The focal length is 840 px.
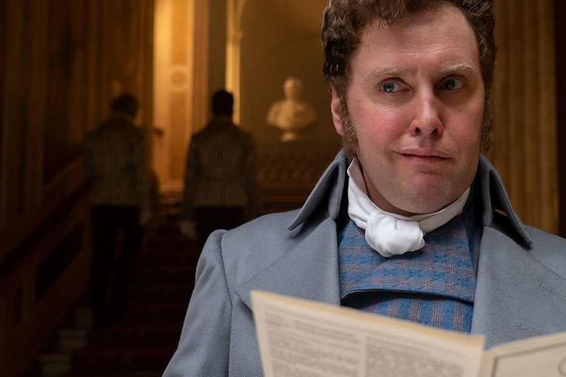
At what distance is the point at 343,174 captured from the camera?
1532 millimetres

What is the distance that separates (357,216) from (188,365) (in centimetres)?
38

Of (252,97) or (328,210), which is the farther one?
(252,97)

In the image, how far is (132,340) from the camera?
5.94 metres

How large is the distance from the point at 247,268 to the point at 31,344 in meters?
4.77

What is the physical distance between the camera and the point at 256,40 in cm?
1394

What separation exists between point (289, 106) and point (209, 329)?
39.5 ft

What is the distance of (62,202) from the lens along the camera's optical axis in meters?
6.62

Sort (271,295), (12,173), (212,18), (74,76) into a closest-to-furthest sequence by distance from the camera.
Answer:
1. (271,295)
2. (12,173)
3. (74,76)
4. (212,18)

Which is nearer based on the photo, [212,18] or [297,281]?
[297,281]

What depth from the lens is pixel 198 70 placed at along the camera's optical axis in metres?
12.8

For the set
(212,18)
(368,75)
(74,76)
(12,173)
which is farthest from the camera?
(212,18)

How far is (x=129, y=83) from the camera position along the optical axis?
899 centimetres

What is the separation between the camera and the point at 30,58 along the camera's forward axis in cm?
616

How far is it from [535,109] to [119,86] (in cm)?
555

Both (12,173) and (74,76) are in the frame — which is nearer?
(12,173)

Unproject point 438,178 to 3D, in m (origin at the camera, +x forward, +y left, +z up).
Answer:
(1.30, -0.24, 0.02)

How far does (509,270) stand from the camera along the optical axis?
1.34 meters

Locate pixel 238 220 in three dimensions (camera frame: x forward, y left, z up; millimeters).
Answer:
(6181, 322, -233)

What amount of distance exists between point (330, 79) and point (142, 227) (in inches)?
203

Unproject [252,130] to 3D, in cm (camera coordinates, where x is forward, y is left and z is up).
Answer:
(1379, 50, 94)

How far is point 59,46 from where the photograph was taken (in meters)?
6.84

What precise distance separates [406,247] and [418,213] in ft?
0.22
